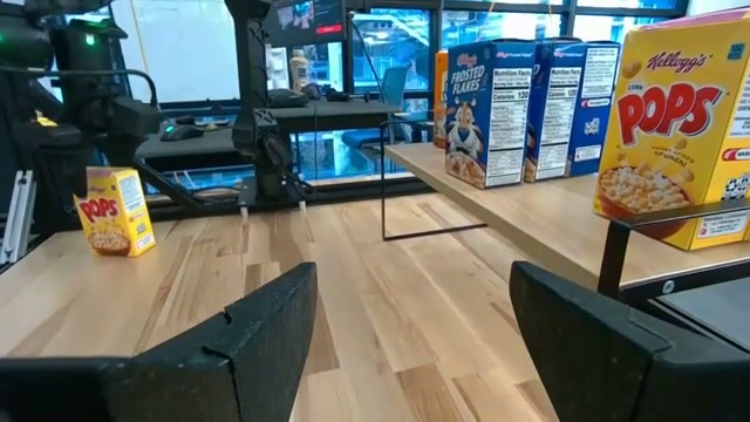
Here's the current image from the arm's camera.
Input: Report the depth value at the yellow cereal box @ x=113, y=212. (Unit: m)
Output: Roughly 0.522 metres.
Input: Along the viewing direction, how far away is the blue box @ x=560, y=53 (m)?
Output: Close to 0.314 metres.
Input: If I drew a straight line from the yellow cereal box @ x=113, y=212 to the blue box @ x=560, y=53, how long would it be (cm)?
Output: My estimate is 57.8 centimetres.
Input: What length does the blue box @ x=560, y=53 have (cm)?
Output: About 11.9 centimetres, I think.
